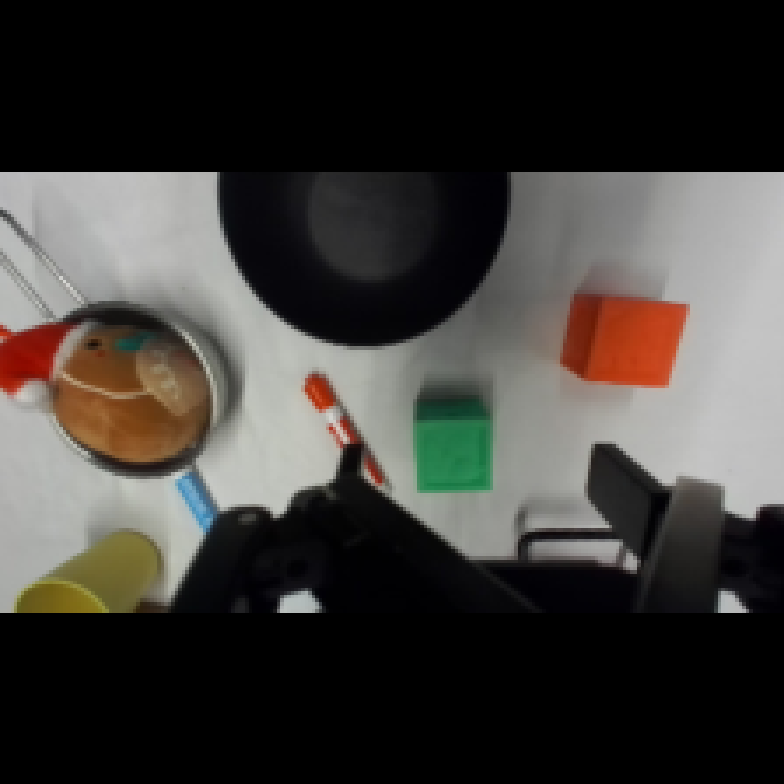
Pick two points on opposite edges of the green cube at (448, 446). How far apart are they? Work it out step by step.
Actual size ≈ 5.1 cm
Edge pixels: (418, 446), (491, 446)
Size in the image = 491 − 418 = 73 px
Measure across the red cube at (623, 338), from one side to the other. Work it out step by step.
Actual size ≈ 5.3 cm
Edge pixels: (616, 382), (630, 299)
Size in the image = √((630 − 616)² + (382 − 299)²) = 84 px
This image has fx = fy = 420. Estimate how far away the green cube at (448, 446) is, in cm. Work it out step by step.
Distance = focal length × actual size ÷ size in the image = 420 × 5.1 ÷ 73 = 29.3 cm
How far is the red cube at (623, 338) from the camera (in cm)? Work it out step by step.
Distance = focal length × actual size ÷ size in the image = 420 × 5.3 ÷ 84 = 26.5 cm
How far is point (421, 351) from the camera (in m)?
0.333
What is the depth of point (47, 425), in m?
0.369
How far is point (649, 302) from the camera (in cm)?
26.4
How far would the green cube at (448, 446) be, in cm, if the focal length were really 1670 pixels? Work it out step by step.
Distance = focal length × actual size ÷ size in the image = 1670 × 5.1 ÷ 73 = 116.7 cm
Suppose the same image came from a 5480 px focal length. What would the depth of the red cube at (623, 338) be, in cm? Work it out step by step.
Distance = focal length × actual size ÷ size in the image = 5480 × 5.3 ÷ 84 = 345.8 cm
